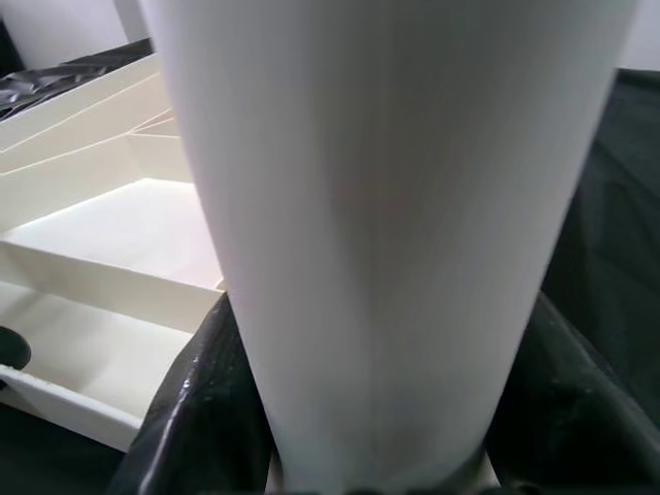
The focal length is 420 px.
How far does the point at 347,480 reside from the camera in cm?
6.1

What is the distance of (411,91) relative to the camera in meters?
0.045

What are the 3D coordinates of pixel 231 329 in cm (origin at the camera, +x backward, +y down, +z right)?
(-6.5, 1.4, -1.5)

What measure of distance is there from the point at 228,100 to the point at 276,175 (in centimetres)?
1.1

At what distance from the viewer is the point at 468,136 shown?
0.157ft

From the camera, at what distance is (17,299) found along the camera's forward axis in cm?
24.9

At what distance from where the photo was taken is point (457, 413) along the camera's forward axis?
0.187 ft

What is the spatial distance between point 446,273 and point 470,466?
0.032 metres

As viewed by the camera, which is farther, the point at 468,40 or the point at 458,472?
the point at 458,472

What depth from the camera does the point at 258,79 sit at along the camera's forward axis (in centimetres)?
4.7

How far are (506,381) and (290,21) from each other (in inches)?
2.17

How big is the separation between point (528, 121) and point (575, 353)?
0.112ft

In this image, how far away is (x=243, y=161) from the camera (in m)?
0.053

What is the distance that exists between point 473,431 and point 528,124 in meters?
0.043

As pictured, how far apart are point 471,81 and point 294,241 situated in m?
0.029

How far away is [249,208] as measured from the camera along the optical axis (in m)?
0.057

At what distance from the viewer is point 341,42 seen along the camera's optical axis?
4.3 cm

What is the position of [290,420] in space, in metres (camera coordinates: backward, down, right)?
(-0.061, 0.026, -0.006)

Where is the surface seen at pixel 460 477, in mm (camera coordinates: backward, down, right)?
(-63, 36, 20)
